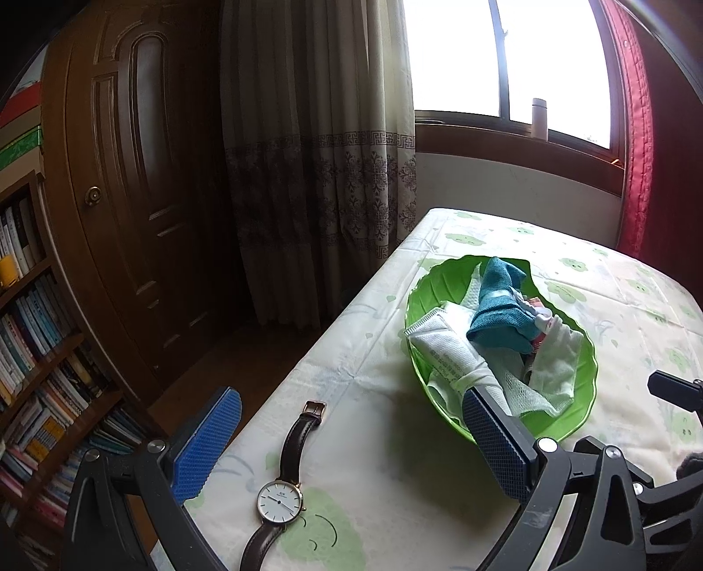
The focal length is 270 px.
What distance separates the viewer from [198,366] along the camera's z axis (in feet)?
3.771

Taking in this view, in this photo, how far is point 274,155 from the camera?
0.862 meters

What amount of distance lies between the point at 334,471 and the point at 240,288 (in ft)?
4.271

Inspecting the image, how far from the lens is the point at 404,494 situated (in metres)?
0.140

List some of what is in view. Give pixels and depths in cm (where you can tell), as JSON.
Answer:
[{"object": "brown-strapped wristwatch", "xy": [281, 496], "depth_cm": 13.8}, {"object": "wooden door", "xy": [132, 176]}, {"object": "rolled white cloth", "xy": [444, 347], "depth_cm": 17.2}, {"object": "bookshelf", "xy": [31, 334]}, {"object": "green leaf-shaped tray", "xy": [422, 290], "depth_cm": 24.7}]

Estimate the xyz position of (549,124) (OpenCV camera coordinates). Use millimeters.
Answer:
(735, -692, 627)

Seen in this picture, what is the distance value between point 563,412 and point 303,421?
0.192 metres

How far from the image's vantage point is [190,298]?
1071mm

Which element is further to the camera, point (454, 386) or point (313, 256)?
point (313, 256)

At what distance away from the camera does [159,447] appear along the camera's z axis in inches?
2.40

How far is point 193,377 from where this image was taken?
3.585ft

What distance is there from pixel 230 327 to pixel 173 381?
0.422m

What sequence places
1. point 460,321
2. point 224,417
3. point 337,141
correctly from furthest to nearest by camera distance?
point 337,141 → point 460,321 → point 224,417

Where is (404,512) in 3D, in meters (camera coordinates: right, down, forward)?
(0.031, 0.124, 0.130)

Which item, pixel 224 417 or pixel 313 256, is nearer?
pixel 224 417

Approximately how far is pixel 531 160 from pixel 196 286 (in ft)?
4.700

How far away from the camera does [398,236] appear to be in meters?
0.971

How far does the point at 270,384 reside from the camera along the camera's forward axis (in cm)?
106.9
